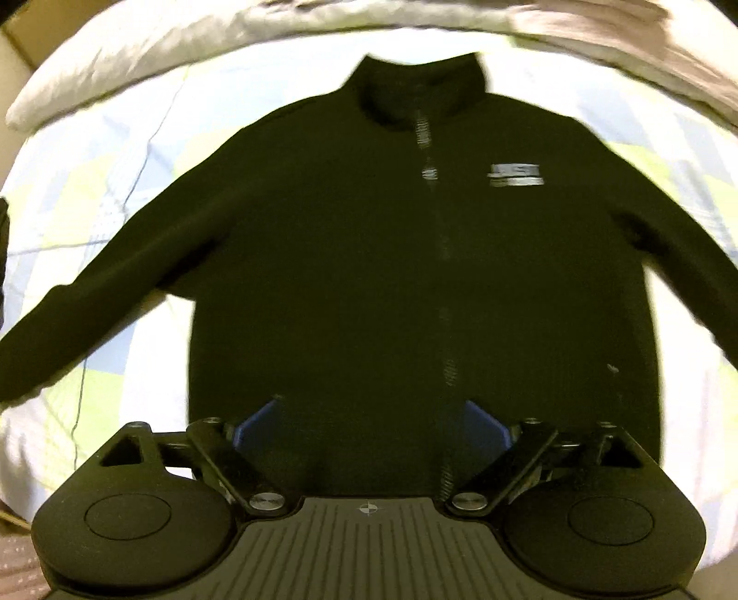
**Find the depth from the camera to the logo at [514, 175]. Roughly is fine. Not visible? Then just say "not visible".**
28 cm

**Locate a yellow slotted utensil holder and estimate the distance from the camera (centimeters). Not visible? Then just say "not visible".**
not visible

